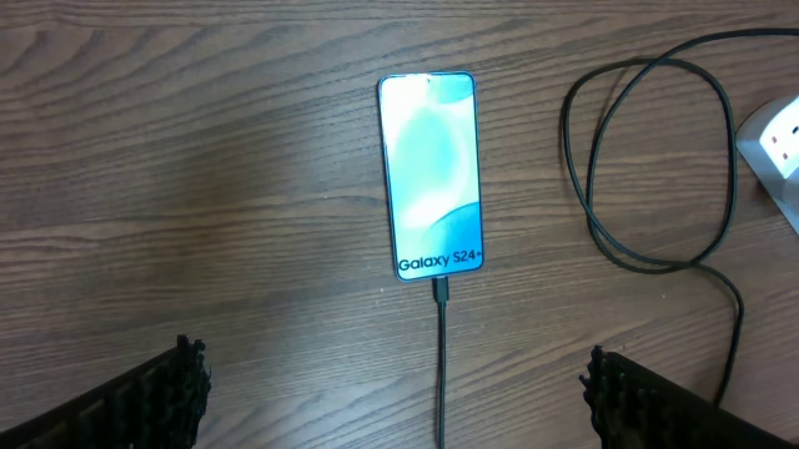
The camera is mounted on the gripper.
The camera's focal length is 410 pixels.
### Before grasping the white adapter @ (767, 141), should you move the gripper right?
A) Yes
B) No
A

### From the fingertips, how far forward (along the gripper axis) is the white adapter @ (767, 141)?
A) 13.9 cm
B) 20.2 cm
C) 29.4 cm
C

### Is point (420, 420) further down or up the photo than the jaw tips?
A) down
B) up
A

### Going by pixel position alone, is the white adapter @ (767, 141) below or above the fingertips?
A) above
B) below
A

